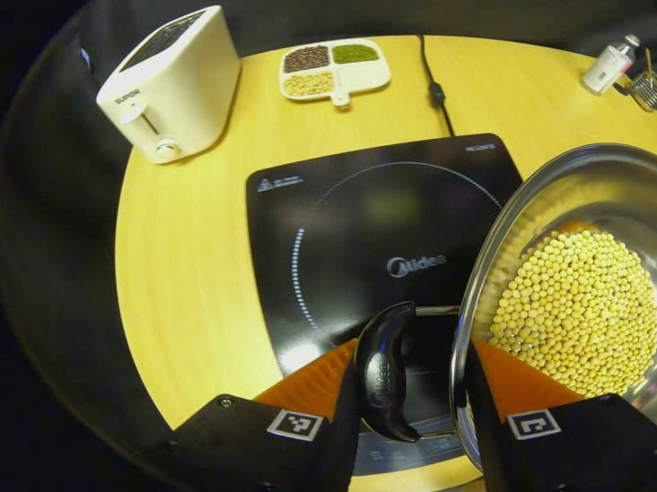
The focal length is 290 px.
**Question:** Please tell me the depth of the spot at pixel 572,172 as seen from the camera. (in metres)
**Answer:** 0.113

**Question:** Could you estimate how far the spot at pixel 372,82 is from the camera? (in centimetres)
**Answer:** 24.3

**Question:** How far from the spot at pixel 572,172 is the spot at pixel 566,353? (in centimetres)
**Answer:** 13.8

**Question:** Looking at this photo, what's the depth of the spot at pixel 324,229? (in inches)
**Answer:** 8.3

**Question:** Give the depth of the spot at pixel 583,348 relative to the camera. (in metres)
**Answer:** 0.127

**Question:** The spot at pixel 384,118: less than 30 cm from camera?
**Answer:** yes

